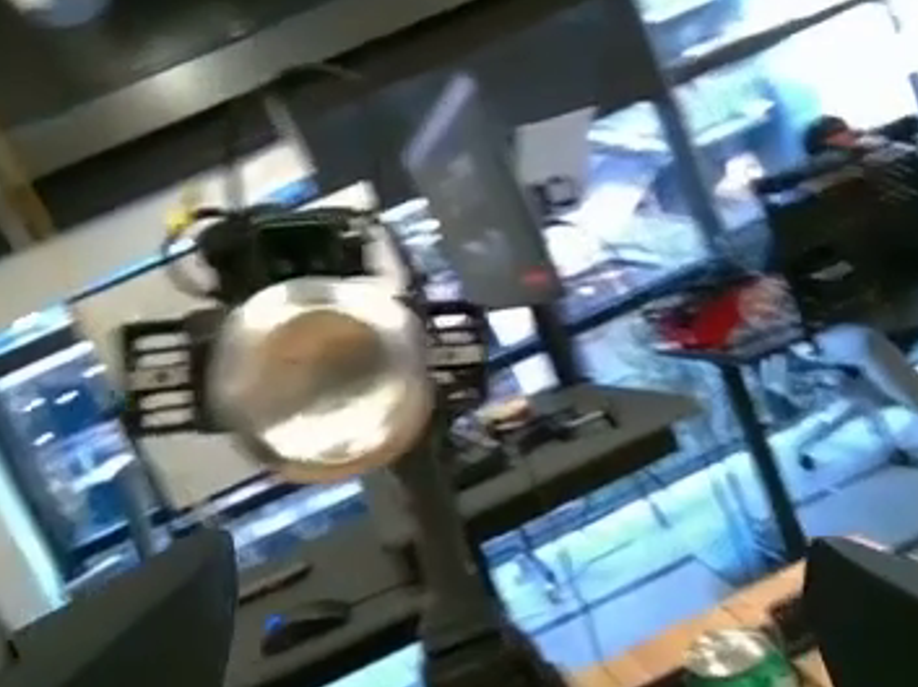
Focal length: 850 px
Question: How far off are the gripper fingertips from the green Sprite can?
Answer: About 44.9 cm

